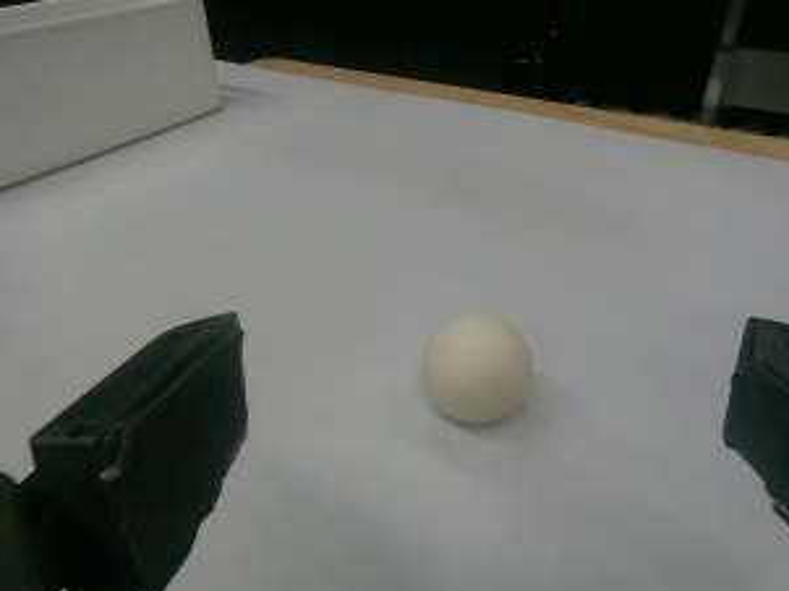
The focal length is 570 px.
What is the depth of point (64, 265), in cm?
31.5
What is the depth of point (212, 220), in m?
0.348
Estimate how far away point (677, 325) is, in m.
0.253
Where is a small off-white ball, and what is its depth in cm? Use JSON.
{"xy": [476, 364], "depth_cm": 19.4}
